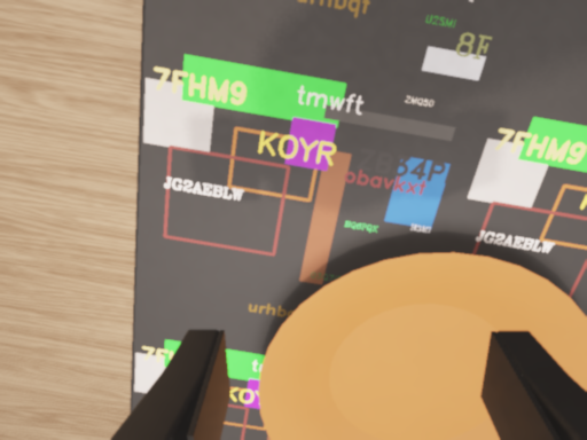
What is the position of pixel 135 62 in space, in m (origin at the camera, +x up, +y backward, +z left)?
(0.357, -1.060, 0.357)

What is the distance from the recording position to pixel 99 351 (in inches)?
55.35

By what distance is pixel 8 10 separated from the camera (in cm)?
102.6

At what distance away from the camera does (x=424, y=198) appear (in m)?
0.233

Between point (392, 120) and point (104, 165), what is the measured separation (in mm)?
1081

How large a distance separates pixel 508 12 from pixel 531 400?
16.5 cm

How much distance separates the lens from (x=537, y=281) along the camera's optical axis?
0.739 ft

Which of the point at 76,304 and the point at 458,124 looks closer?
the point at 458,124

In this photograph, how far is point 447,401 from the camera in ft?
0.920

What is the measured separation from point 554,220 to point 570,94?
6.2 centimetres

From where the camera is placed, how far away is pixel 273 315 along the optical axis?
26.5 centimetres

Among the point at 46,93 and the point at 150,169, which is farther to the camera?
the point at 46,93

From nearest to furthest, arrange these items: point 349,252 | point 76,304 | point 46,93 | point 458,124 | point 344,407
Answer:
point 458,124
point 349,252
point 344,407
point 46,93
point 76,304

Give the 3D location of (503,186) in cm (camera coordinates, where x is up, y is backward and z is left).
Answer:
(1.6, -22.8, -10.3)

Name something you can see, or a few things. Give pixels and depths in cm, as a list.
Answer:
- plate (408, 348): 26.6 cm

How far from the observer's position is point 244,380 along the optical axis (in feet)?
0.937

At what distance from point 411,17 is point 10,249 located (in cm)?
136.1

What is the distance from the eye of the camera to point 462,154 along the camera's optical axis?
0.223m
